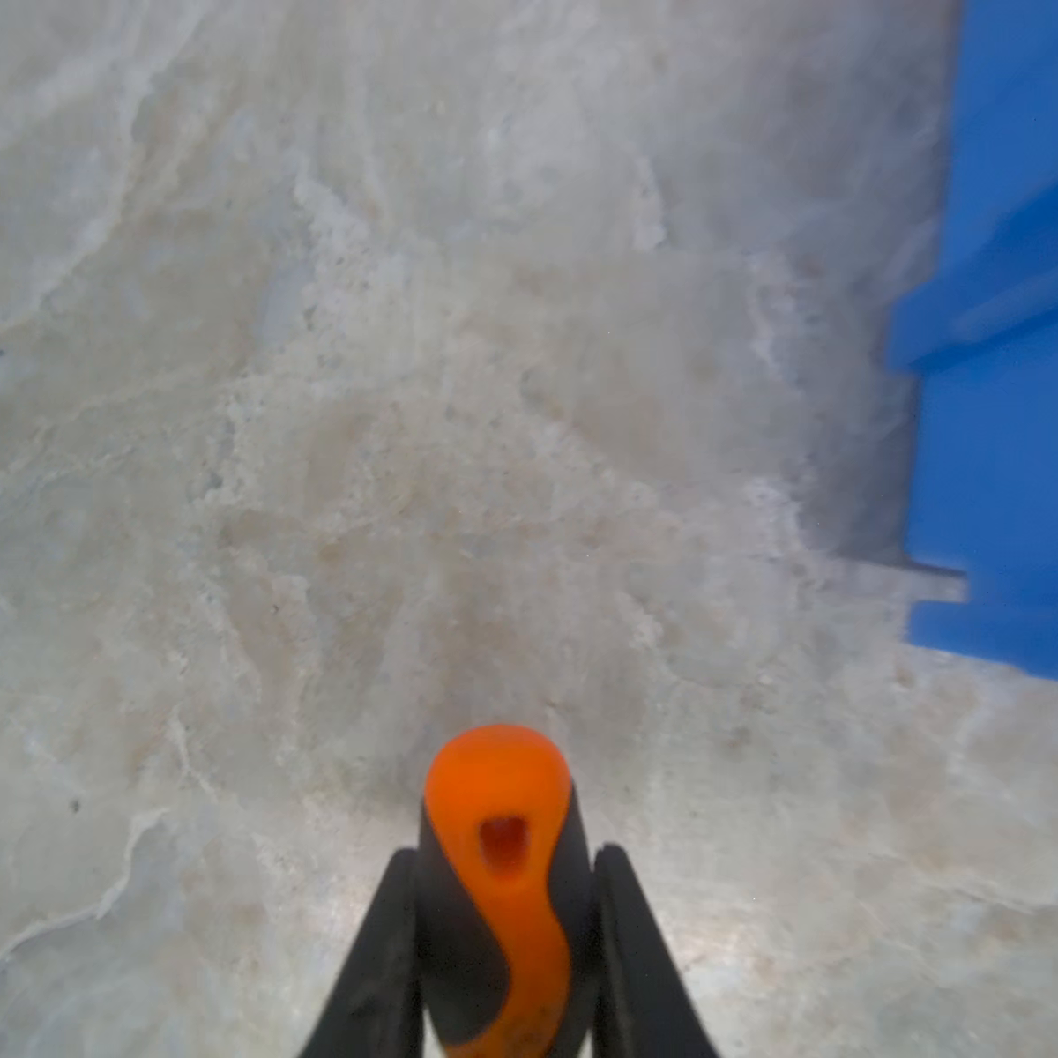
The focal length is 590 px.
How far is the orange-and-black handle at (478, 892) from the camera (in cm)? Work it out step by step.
Physical span ≈ 2.2 cm
Opposite edges: (415, 895), (591, 888)
Span in the image = √((591 − 415)² + (895 − 888)²) = 176 px
Distance from the camera = focal length × physical span / span in the image = 590 × 2.2 / 176 = 7.4 cm
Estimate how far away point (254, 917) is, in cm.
13.6
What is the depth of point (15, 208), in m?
0.136
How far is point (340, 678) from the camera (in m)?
0.137
